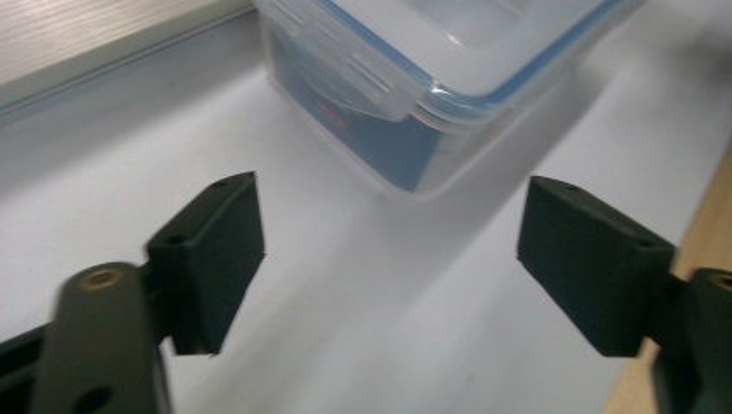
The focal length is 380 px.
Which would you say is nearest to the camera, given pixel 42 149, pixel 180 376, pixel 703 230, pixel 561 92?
pixel 180 376

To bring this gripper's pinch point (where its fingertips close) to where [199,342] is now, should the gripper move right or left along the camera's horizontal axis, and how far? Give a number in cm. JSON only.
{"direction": "left", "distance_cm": 4.4}

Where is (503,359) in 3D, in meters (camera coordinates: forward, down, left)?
(0.147, 0.060, -0.054)

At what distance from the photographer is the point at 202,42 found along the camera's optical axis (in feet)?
0.678

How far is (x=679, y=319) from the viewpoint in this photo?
2.56 inches

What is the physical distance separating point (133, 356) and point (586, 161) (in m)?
0.228

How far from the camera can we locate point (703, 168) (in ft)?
0.739

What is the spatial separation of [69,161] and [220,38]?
10.2cm

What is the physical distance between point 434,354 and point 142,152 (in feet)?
0.498

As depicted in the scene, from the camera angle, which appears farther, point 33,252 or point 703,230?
point 703,230

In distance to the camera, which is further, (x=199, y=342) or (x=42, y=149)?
(x=42, y=149)

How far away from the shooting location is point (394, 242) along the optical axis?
0.543ft

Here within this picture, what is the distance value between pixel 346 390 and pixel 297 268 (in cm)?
4.9

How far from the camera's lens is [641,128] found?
0.234m

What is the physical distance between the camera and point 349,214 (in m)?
0.169

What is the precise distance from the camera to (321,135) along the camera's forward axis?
189mm

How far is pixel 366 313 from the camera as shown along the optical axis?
5.82 inches

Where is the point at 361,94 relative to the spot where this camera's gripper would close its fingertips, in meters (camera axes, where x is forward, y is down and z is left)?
(0.028, -0.044, 0.012)

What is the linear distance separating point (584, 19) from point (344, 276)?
0.143m

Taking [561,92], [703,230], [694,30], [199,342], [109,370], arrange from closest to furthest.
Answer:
[109,370], [199,342], [703,230], [561,92], [694,30]

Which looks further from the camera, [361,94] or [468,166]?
[468,166]

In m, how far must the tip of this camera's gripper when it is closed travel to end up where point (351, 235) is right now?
0.055

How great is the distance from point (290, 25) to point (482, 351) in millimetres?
148

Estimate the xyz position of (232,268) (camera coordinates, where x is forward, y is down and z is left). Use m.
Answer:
(0.086, 0.014, 0.031)

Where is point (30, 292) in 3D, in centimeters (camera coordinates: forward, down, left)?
(13.2, 3.0, 11.9)

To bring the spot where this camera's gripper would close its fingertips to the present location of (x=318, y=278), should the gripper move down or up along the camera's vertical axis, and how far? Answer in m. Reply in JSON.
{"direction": "down", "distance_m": 0.027}

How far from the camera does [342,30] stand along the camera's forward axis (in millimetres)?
127
